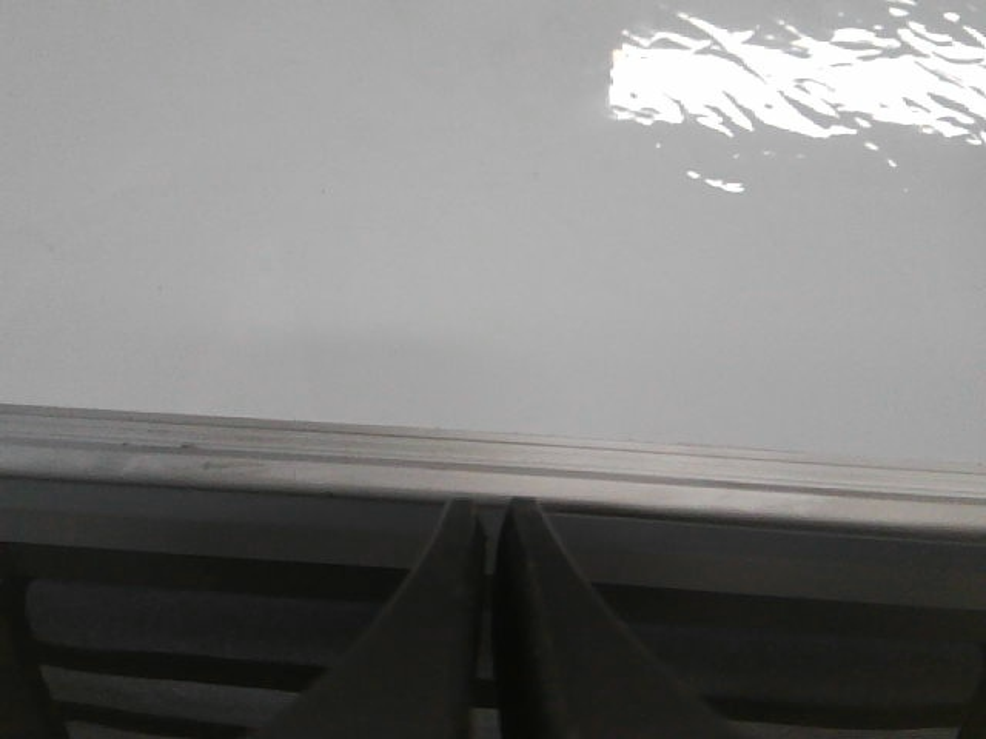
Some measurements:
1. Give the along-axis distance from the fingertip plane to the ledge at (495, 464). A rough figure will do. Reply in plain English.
The ledge at (495, 464) lies ahead of the gripper tips, along the gripper axis, by 4 inches.
